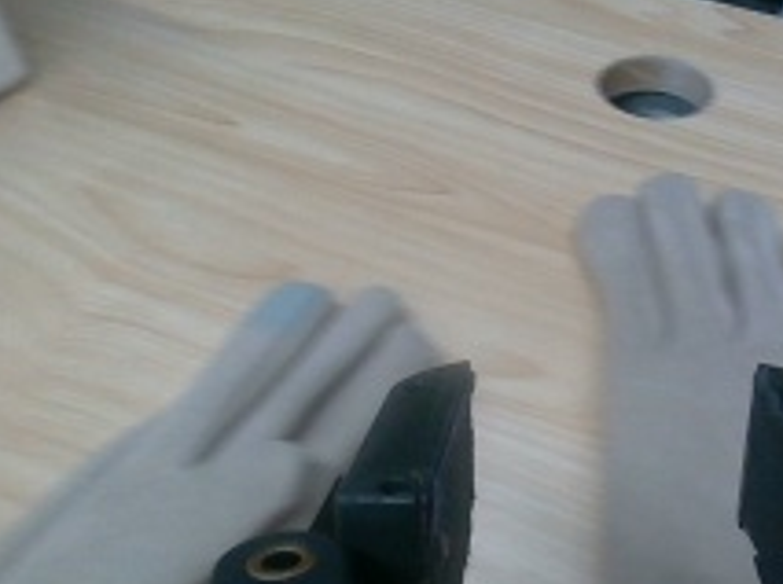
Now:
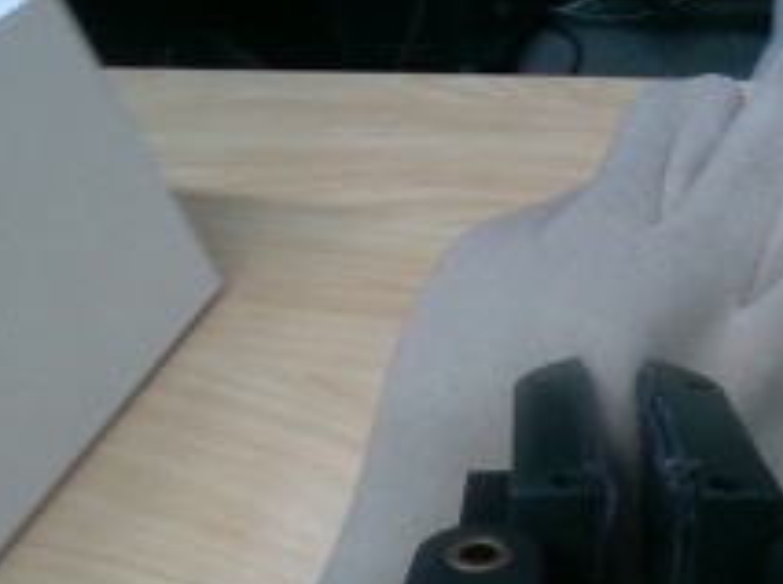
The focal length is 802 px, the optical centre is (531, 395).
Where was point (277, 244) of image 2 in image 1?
[106, 47]
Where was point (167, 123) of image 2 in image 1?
out of view
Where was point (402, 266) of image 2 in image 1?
[229, 97]
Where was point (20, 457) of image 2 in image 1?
out of view
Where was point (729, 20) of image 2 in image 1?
out of view
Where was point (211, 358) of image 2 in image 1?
out of view
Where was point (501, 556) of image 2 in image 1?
on the gripper
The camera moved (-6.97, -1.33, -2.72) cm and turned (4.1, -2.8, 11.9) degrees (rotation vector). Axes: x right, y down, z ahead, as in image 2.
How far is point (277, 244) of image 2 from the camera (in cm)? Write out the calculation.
Match in image 1: (106, 47)
Lens distortion: small
Without the rotation = (106, 47) rotated by (-4.1, 2.8, -11.9) degrees = (111, 206)
Parallax in x = 111 - 277 = -166 px
Pixels from centre = 111 - 531 = -420 px
Depth = (focal length × move right - pixels from centre × move ahead) / parallax = (802 × (-6.97) - (-420) × (-2.72)) / (-166) = (-5589.94 - 1142.4) / (-166) = -6732.34 / (-166) = 40.6 cm
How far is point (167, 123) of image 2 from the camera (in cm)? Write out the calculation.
Match in image 1: out of view, so can't triangulate
Depth ≈ 50.9 cm
